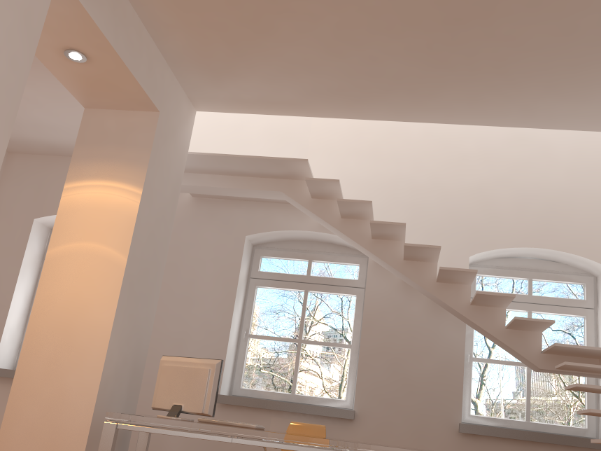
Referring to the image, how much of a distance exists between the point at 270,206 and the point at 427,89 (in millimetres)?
2371

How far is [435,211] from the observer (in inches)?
248

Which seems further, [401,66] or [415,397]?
[415,397]

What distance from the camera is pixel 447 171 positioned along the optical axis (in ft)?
21.1

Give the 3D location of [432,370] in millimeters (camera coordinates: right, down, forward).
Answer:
(1240, 1369, 5795)

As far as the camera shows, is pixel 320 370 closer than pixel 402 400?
No

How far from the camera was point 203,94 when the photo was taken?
536 cm

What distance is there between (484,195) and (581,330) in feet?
8.98

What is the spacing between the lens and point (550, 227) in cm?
607

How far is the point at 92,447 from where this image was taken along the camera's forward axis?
4216mm

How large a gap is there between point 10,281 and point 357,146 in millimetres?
3983

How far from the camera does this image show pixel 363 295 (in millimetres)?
6456

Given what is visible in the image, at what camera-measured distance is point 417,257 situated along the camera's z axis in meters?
5.35

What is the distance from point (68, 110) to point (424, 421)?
444 centimetres

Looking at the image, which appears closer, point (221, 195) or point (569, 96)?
point (569, 96)

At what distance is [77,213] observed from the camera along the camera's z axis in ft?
15.4

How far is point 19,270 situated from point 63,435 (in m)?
3.10

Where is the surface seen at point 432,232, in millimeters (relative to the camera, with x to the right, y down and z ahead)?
(1337, 74, 6229)

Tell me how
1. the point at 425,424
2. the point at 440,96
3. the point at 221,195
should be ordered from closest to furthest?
the point at 440,96, the point at 425,424, the point at 221,195

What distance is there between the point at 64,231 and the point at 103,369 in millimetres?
1093

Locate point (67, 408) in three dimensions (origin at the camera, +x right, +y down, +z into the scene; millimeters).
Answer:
(-1569, 1233, 4224)

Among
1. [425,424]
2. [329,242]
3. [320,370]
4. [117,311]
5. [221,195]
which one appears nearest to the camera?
[117,311]

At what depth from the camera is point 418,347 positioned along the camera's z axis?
5884 mm
